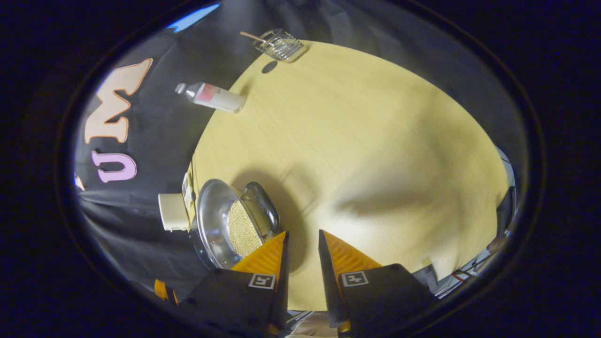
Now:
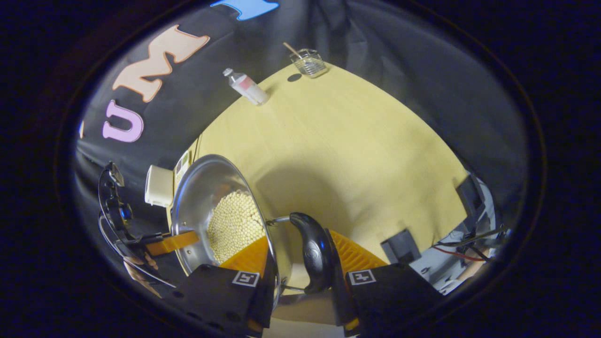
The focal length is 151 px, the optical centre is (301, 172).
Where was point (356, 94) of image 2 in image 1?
[354, 74]
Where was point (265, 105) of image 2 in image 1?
[243, 111]
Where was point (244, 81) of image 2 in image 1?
[203, 93]
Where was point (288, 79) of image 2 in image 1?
[263, 70]
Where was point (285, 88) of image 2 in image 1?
[262, 84]
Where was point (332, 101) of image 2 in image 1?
[322, 90]
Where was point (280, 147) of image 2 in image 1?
[269, 170]
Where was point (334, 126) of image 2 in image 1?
[332, 132]
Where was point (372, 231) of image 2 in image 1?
hidden
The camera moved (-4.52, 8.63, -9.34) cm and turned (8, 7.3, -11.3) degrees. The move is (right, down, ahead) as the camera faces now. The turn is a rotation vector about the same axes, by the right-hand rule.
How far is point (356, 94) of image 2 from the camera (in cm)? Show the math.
In image 1: (354, 74)
Lens distortion: too large to triangulate
Depth ≈ 32.0 cm
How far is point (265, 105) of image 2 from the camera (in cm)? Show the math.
In image 1: (243, 111)
Lens distortion: too large to triangulate
Depth ≈ 45.2 cm
